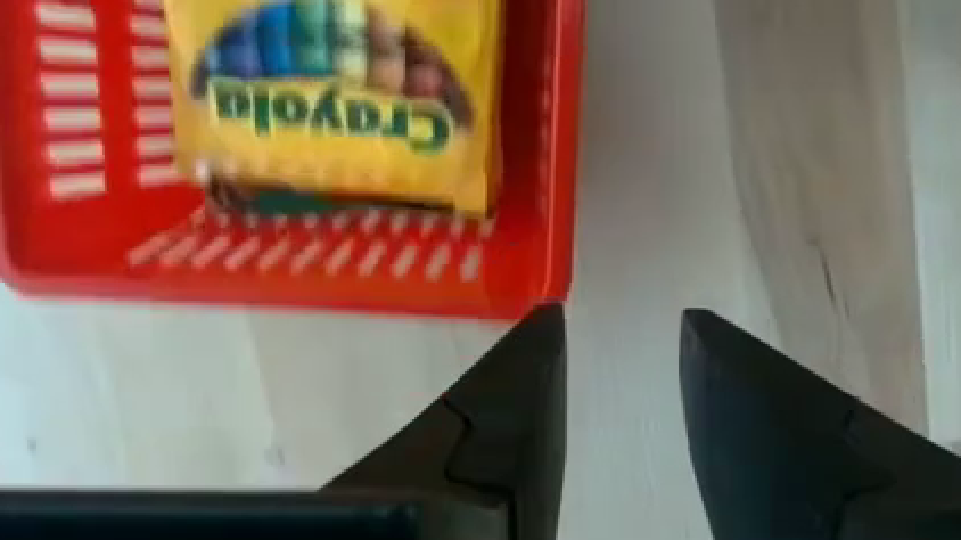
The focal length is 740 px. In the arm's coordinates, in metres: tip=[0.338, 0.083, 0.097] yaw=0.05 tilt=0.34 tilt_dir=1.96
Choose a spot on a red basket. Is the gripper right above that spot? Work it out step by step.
Red basket: pixel (108, 231)
Spot straight below the gripper: (634, 287)
Offset right in the picture ≈ -0.112 m
Offset up in the picture ≈ 0.018 m
Picture right, in the arm's axes = (cos(yaw), sin(yaw)) = (cos(0.05), sin(0.05)) = (0.999, 0.050)
Picture up, in the arm's axes = (-sin(yaw), cos(yaw)) = (-0.050, 0.999)
Move = offset right × picture right + offset up × picture up = -0.112 × (0.999, 0.050) + 0.018 × (-0.050, 0.999) = (-0.113, 0.012) m
Target = tip + move = (0.338, 0.083) + (-0.113, 0.012) = (0.225, 0.095) m
Distance to move = √((-0.113)² + 0.012²) = 0.114 m
Lined up (within 0.02 m)? 0.114 ≥ 0.02, so no
